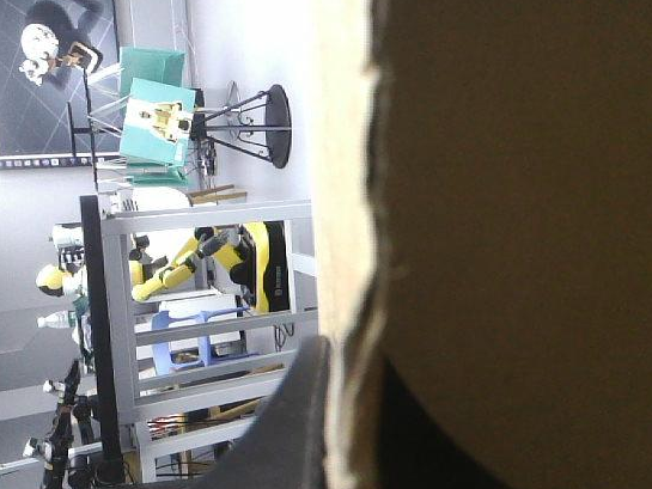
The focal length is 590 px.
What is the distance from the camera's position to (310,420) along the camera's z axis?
85mm

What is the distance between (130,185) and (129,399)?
1.64 meters

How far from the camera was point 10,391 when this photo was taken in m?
4.42

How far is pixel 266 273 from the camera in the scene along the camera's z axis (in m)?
3.31

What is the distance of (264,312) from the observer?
10.993 feet

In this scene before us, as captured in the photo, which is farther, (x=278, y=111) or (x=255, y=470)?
(x=278, y=111)

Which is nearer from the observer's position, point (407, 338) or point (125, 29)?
point (407, 338)

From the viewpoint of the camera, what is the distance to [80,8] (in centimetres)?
446.4

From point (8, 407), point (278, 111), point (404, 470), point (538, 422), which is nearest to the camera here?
point (404, 470)

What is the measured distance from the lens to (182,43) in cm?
452.8

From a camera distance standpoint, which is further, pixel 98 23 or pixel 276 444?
pixel 98 23

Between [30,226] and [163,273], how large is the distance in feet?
5.50

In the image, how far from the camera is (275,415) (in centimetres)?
8.7

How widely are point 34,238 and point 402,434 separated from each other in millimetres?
4796

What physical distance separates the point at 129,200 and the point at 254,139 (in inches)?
31.14

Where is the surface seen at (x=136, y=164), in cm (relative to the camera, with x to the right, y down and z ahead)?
(-101.7, -43.4, 320.2)

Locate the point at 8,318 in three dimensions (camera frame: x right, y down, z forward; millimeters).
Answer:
(-2296, 535, 4396)

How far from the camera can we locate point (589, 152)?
94 mm

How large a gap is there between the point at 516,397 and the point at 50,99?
495.0cm

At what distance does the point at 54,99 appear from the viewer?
4.46 m

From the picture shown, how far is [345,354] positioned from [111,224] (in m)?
1.74

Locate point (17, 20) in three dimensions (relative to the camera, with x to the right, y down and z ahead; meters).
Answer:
(-2.258, -1.644, 4.360)

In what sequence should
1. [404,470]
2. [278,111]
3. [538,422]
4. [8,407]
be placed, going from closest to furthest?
[404,470]
[538,422]
[278,111]
[8,407]
